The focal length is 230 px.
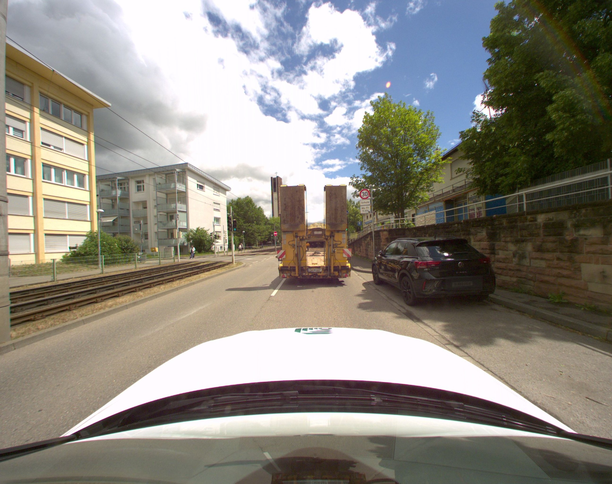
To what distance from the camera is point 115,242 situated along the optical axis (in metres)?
18.5

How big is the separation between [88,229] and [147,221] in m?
18.8

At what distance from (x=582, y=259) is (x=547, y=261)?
61cm

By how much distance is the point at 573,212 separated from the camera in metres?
4.17

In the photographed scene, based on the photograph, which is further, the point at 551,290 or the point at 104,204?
the point at 104,204

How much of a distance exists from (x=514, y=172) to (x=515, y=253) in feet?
15.0

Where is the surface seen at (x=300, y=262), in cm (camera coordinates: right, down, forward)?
(-34, 75, 782)

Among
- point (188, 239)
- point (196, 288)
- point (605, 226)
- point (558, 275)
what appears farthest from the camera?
point (188, 239)

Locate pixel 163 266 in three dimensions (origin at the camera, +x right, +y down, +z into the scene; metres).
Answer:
(-11.62, 2.02, 18.12)

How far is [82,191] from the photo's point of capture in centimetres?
1973

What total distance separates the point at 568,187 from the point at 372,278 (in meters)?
6.36

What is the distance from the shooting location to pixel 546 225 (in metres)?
4.64

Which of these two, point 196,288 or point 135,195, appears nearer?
point 196,288

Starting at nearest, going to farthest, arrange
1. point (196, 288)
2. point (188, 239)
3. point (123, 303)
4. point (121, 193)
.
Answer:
point (123, 303) → point (196, 288) → point (188, 239) → point (121, 193)

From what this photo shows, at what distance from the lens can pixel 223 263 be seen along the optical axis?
744 inches

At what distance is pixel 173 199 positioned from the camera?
1434 inches

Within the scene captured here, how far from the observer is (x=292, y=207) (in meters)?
7.64

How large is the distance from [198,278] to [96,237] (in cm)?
1330

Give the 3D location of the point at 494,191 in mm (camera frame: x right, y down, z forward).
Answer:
(8027, -2128, 9976)

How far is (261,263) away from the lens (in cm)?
1703

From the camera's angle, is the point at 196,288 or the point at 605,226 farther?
the point at 196,288

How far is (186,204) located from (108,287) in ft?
97.5

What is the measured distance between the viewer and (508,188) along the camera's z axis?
28.3ft
